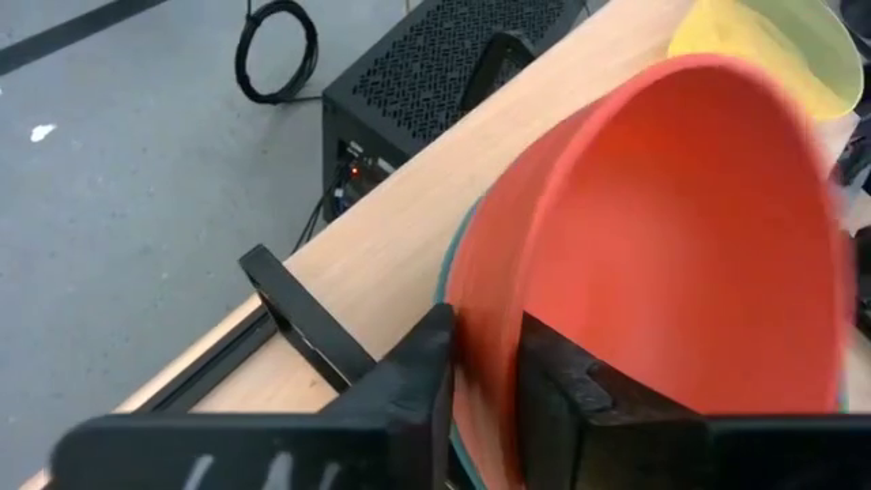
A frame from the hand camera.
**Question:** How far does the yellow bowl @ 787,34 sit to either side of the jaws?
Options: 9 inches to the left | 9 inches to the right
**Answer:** 9 inches to the right

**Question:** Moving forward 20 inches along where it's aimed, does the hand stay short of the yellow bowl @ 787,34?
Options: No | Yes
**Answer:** No

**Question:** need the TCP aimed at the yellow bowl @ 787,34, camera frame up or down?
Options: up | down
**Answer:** up

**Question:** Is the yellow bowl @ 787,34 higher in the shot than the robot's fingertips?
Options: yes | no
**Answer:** yes

